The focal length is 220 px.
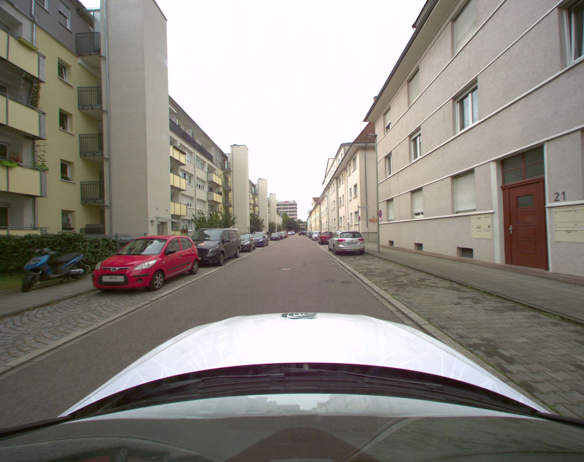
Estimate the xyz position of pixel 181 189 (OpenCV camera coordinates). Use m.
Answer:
(-12.43, -4.31, 23.58)

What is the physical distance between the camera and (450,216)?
8884 millimetres

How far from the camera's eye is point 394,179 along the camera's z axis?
13938 millimetres

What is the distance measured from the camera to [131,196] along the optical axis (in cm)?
1283

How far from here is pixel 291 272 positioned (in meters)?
7.94

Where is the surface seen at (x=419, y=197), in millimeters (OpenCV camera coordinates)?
(6425, -1680, 11392)

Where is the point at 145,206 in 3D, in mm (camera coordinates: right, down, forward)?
(-8834, -1355, 12799)

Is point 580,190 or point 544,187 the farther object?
point 544,187

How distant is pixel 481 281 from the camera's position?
5.43 metres

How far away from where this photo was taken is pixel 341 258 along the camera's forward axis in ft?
38.1

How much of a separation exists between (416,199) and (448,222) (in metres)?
2.96

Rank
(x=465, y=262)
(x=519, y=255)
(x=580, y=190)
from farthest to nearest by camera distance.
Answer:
(x=465, y=262) → (x=519, y=255) → (x=580, y=190)

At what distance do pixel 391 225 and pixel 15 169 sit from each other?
19.3 m

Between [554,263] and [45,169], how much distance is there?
63.6 feet

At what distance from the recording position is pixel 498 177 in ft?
22.4

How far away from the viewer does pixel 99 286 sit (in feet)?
18.5

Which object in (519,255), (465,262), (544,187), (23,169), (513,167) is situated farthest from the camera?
(23,169)

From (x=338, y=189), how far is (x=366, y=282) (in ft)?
101

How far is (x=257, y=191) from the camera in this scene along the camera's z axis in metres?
61.1

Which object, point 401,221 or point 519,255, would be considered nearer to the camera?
point 519,255

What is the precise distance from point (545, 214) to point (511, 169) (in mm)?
2011

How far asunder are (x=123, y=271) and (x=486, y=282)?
915 centimetres
